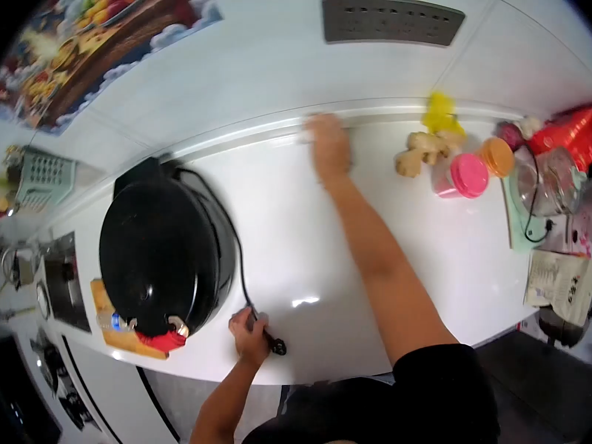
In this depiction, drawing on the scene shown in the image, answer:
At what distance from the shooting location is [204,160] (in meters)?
0.498

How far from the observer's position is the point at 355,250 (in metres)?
0.363

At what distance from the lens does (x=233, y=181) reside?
489mm

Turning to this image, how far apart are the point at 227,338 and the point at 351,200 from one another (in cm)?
44.4

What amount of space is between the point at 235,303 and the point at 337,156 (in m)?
0.379

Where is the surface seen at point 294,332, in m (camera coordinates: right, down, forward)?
(-0.006, 0.240, 0.450)

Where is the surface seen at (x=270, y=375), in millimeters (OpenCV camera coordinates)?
(-62, 354, 436)

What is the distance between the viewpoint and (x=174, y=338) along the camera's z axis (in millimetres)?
344

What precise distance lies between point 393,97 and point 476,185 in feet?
0.830

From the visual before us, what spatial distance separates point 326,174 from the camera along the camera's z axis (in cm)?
41.7

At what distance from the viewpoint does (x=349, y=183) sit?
401 mm

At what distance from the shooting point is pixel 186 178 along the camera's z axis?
1.670ft

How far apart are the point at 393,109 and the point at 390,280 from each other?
1.115 ft

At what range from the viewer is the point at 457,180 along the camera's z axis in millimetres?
309

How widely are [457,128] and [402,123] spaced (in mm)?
147

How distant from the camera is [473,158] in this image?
29.1cm

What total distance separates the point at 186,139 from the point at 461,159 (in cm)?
55.0

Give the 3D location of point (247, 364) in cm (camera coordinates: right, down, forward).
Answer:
(-11.2, 31.7, 42.6)
